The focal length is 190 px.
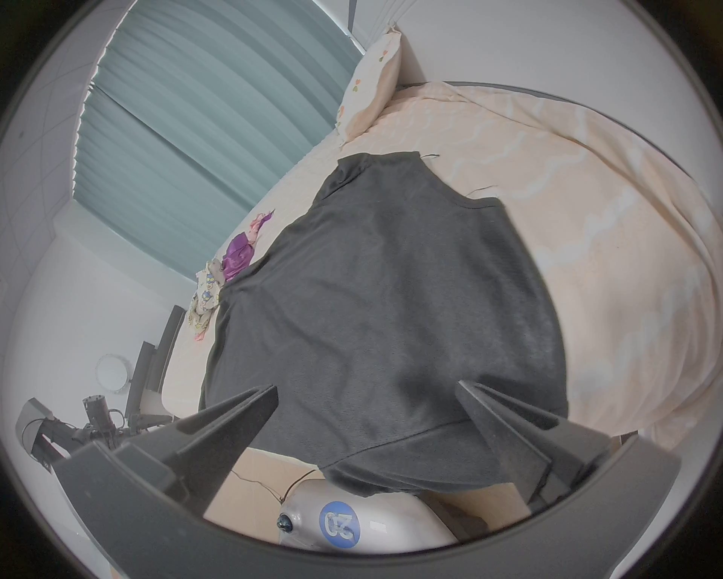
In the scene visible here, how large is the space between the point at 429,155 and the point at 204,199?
2.113 meters

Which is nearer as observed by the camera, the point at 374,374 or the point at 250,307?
the point at 374,374

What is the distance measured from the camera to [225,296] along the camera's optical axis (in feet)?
1.568

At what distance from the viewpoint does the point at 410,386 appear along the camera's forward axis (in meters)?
0.122

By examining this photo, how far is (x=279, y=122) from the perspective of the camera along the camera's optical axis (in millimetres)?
1121

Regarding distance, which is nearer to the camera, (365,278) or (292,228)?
(365,278)

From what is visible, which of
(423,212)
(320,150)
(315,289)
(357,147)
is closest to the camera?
(423,212)

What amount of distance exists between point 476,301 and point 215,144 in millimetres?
2009

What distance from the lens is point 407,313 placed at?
0.149 metres

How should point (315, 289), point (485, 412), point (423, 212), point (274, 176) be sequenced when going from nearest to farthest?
point (485, 412) < point (423, 212) < point (315, 289) < point (274, 176)

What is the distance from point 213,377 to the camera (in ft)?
1.114

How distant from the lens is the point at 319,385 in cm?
16.9

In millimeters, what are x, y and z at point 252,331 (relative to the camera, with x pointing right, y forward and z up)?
(-189, 310, -72)

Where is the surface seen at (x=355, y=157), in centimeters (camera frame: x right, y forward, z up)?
(-1.0, 35.1, 26.8)

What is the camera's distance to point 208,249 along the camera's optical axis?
188.6 centimetres

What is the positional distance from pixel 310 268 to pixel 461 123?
1.128 feet

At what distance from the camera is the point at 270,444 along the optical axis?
6.70 inches

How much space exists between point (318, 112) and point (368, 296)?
164.7 centimetres

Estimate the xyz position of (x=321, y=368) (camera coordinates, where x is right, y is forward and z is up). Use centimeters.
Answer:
(-3.8, 17.7, -7.5)

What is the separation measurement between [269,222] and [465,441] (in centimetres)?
74.9

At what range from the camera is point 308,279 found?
0.272 meters

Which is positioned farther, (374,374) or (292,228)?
(292,228)

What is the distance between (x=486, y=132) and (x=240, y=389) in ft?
1.736
